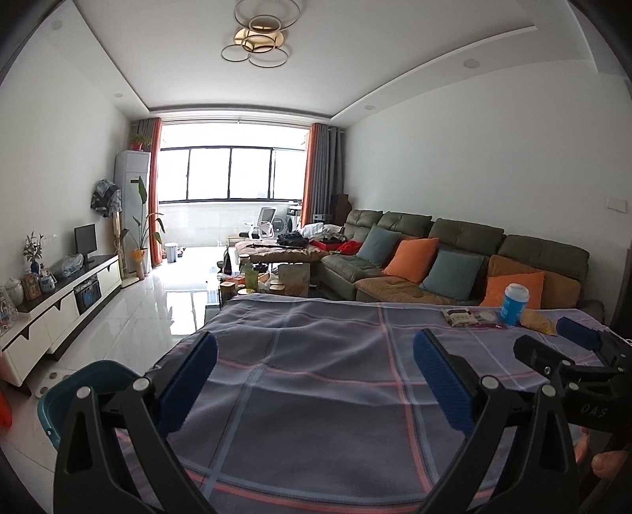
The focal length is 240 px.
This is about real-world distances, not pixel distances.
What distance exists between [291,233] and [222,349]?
2797mm

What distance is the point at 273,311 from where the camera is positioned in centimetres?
40.2

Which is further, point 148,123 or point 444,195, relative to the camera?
point 148,123

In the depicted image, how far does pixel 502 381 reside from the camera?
216 mm

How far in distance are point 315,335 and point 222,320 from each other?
0.15 m

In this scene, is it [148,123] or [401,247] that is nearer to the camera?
[401,247]

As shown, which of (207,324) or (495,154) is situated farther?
(495,154)

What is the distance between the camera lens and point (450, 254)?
1507 mm

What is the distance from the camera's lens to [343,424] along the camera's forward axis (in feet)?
0.60

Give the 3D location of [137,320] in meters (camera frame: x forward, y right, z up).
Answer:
(1.555, -1.479, -0.472)

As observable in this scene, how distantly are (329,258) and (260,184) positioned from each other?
2996 millimetres

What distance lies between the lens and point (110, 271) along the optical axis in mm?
1825

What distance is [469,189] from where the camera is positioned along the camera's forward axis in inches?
65.62

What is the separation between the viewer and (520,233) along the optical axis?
1249mm

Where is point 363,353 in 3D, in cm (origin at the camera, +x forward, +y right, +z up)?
(29.6, 5.9, -11.6)

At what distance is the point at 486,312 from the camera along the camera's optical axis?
0.40 m

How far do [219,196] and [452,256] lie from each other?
4.18 meters
